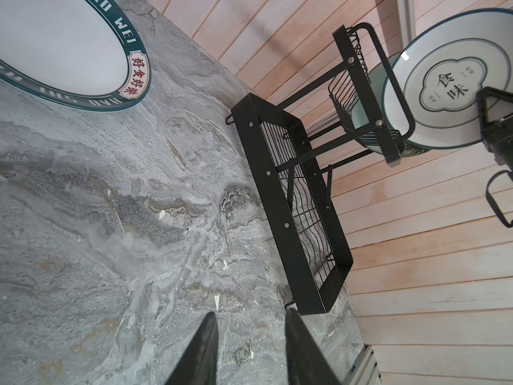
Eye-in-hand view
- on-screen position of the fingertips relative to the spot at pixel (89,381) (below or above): Above.
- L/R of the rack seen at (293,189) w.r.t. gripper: Right.
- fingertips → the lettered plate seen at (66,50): 331 millimetres.
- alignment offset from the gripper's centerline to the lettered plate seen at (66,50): Left: 206 millimetres; up: 119 millimetres.
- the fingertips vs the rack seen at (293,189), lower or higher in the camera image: Lower.
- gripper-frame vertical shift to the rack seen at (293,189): Down: 70 millimetres.
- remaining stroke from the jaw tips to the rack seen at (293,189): 287 millimetres.
